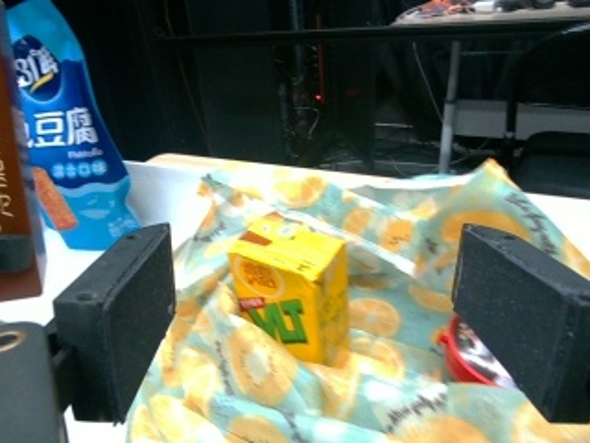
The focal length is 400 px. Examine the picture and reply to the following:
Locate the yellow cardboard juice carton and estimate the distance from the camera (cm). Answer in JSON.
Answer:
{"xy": [290, 285], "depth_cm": 23.1}

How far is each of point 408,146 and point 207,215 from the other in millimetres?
2043

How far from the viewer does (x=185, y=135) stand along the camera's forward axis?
1637 millimetres

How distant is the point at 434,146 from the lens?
2.123m

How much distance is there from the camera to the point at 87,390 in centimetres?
6.6

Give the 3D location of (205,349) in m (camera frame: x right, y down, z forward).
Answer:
(-0.056, 0.080, 0.248)

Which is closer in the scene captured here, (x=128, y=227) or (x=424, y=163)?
(x=128, y=227)

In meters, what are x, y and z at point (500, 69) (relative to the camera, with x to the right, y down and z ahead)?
(0.933, -0.692, 1.849)

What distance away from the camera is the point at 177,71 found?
152.5 cm

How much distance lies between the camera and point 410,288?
34.7cm

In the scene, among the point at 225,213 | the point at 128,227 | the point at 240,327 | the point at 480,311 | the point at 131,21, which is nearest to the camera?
the point at 480,311

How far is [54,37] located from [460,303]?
421mm

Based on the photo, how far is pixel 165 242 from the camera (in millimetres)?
91

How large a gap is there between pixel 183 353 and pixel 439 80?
2038mm

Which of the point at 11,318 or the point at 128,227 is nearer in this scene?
the point at 11,318

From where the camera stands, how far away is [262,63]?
154.4 centimetres

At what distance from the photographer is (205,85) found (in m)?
1.591

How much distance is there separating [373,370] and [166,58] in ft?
4.852
